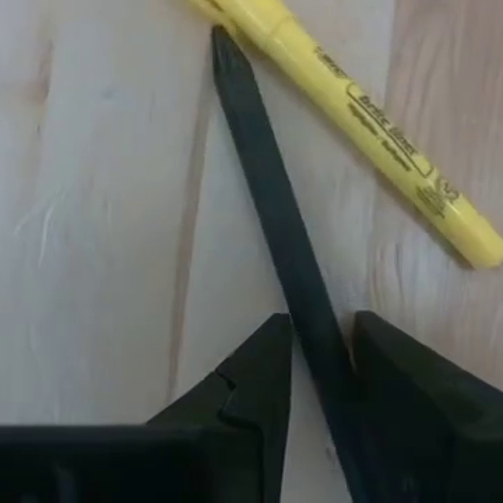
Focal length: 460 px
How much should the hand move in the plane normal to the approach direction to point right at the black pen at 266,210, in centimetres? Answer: 1.4 left and 2.8 up
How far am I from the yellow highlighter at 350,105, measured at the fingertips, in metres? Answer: 0.053
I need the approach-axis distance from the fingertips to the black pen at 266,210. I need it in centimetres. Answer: 0.7
